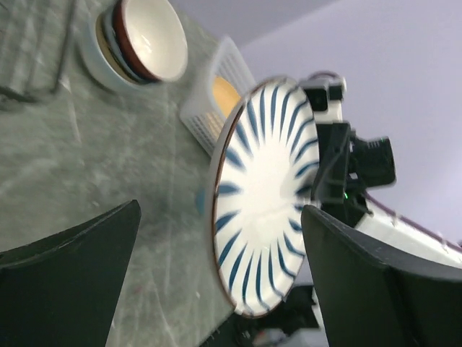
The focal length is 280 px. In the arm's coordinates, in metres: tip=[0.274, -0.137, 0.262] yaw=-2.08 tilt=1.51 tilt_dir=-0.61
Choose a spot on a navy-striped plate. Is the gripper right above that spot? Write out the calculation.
Navy-striped plate: pixel (265, 157)
Going straight down, the gripper lands at: (4, 268)
Gap right in the image ≈ 0.068 m
Gap up in the image ≈ 0.077 m
Image right, in the arm's axes = (cos(yaw), sin(yaw)) = (cos(-2.08), sin(-2.08)) = (-0.487, -0.873)
Image up, in the arm's axes = (-sin(yaw), cos(yaw)) = (0.873, -0.487)
Move = gap right × image right + gap up × image up = 0.068 × (-0.487, -0.873) + 0.077 × (0.873, -0.487) = (0.034, -0.097) m
New position = tip + move = (0.274, -0.137) + (0.034, -0.097) = (0.308, -0.234) m
Distance to move = √(0.034² + (-0.097)²) = 0.103 m
Lined up (within 0.02 m)? 0.103 ≥ 0.02, so no
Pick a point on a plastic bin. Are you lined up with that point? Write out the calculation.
Plastic bin: pixel (201, 115)
Going straight down, the gripper lands at: (4, 268)
Gap right in the image ≈ 0.184 m
Gap up in the image ≈ 0.319 m
Image right, in the arm's axes = (cos(yaw), sin(yaw)) = (cos(-2.08), sin(-2.08)) = (-0.487, -0.873)
Image up, in the arm's axes = (-sin(yaw), cos(yaw)) = (0.873, -0.487)
Move = gap right × image right + gap up × image up = 0.184 × (-0.487, -0.873) + 0.319 × (0.873, -0.487) = (0.189, -0.316) m
New position = tip + move = (0.274, -0.137) + (0.189, -0.316) = (0.463, -0.453) m
Distance to move = √(0.189² + (-0.316)²) = 0.368 m
Lined up (within 0.02 m)? 0.368 ≥ 0.02, so no
